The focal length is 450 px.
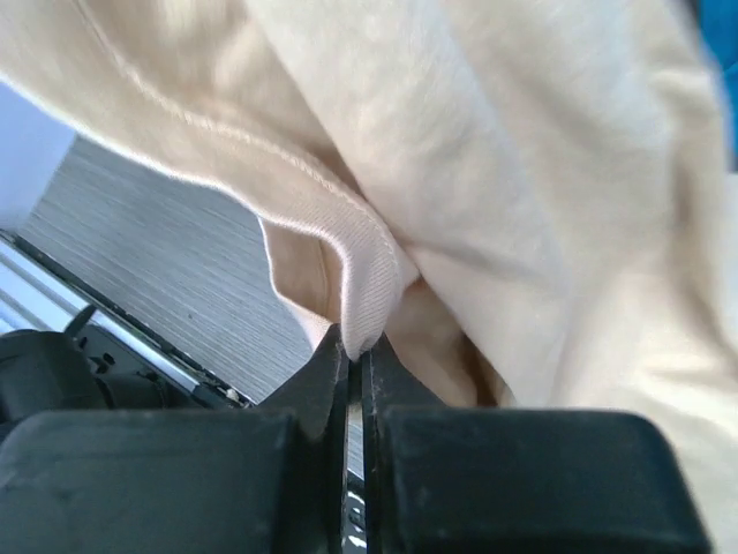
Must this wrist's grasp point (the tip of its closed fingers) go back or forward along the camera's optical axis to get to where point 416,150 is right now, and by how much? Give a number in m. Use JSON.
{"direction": "forward", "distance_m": 0.036}

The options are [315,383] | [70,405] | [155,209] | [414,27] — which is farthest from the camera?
[155,209]

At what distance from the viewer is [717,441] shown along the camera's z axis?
0.237 m

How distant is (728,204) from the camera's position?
8.97 inches

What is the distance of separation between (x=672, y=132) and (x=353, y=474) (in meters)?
0.291

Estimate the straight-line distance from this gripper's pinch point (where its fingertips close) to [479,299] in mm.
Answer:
98

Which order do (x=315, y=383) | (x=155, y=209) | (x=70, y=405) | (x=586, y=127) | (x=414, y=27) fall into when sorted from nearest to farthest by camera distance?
(x=315, y=383), (x=414, y=27), (x=586, y=127), (x=70, y=405), (x=155, y=209)

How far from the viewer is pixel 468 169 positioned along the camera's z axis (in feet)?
0.640

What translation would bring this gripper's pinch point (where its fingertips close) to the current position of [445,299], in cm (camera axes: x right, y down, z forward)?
(4.3, -0.9, 7.2)

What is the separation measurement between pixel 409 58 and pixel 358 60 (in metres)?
0.021

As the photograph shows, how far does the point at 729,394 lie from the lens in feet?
0.770

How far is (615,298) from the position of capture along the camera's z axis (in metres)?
0.245

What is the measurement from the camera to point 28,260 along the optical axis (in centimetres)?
46.1

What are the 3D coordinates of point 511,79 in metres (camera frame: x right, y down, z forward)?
(0.072, -0.099, 0.219)

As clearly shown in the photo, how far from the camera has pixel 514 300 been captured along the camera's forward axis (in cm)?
23.2

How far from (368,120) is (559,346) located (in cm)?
15.8

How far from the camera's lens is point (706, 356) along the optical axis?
23.9cm

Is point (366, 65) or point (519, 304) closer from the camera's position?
point (366, 65)

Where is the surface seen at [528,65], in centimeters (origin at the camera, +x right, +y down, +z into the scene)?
(8.0, -10.5, 21.8)

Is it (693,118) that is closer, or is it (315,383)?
(315,383)

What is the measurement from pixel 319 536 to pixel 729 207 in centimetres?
26.2

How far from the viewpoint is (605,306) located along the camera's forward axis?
0.803ft

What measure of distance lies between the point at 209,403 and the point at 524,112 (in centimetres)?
31.1

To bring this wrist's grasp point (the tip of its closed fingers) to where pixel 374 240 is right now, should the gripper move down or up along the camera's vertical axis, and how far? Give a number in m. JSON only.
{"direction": "up", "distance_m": 0.030}

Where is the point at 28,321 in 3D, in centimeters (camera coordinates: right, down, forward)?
(-33.1, 3.9, 44.3)

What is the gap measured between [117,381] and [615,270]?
34.3 centimetres

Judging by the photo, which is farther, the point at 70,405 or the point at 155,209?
the point at 155,209
